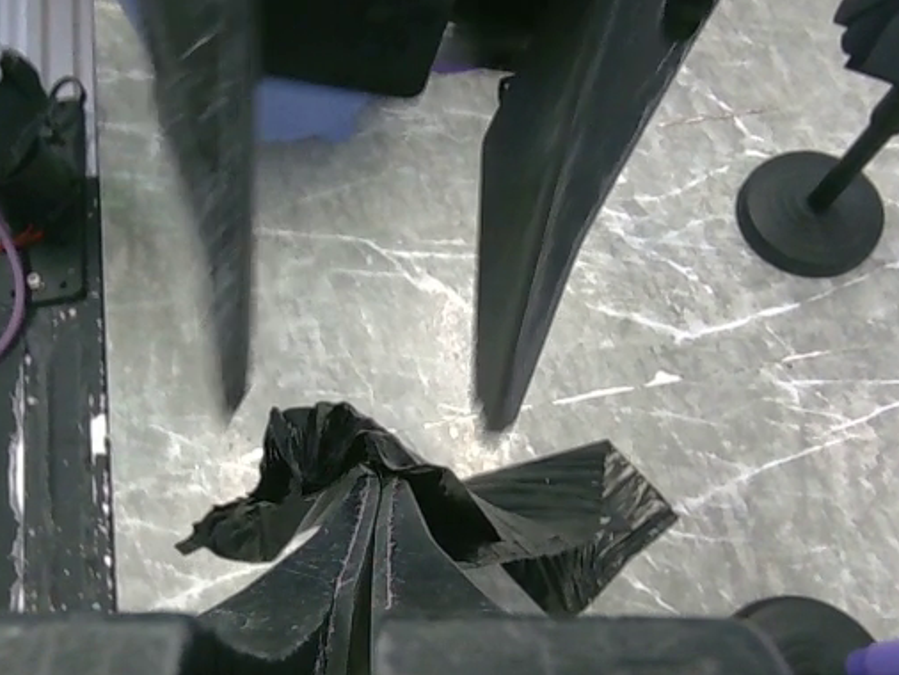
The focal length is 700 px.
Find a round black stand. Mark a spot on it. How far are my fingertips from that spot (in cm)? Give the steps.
Where the fingertips would meet: at (380, 495), depth ≈ 14.9 cm
Round black stand: at (805, 242), depth ≈ 53.7 cm
Ahead = object depth − fingertip depth = 53.7 − 14.9 = 38.8 cm
Right of the fingertips ≈ 31.5 cm
Down from the fingertips ≈ -14.7 cm
Straight-line distance = √(ahead² + right² + down²) = √(38.8² + 31.5² + (-14.7)²) = 52.1 cm
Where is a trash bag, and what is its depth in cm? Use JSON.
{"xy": [588, 523], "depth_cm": 48.2}
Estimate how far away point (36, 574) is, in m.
0.49
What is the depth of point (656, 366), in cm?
52.4
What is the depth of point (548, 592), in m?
0.47
